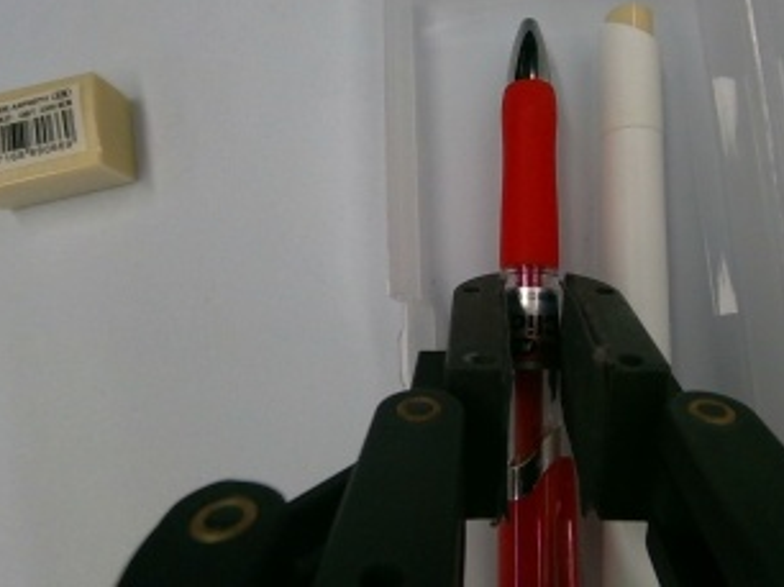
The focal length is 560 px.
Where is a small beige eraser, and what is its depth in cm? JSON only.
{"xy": [44, 134], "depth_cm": 12.0}
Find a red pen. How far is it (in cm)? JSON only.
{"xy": [539, 529], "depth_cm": 8.3}
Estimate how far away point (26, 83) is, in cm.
13.8
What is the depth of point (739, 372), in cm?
11.2
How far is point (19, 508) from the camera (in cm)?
12.0
